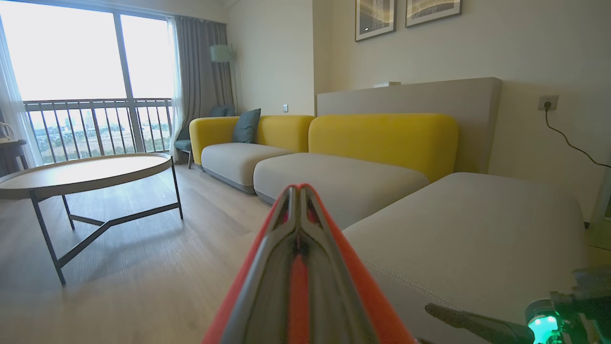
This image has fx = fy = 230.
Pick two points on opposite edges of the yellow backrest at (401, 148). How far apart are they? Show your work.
Real size ~ 113.4 cm
Edges: (309, 148), (457, 148)
Size in pixels = 457 - 309 = 148 px
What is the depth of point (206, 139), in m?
2.772
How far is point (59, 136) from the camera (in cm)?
262.9
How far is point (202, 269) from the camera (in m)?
1.099
